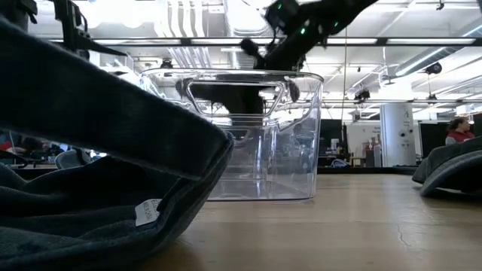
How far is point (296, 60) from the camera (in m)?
0.541
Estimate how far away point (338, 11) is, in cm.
48.9
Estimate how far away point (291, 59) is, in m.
0.541
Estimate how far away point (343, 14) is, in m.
0.491
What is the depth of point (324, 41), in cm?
51.3
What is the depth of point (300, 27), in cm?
52.0
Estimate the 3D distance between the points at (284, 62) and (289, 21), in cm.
8.8
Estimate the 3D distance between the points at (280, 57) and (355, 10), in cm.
17.1
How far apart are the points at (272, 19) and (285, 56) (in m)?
0.104
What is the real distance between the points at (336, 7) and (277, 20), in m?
0.127
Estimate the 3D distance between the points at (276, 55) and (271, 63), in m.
0.020
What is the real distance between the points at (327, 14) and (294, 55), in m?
0.099
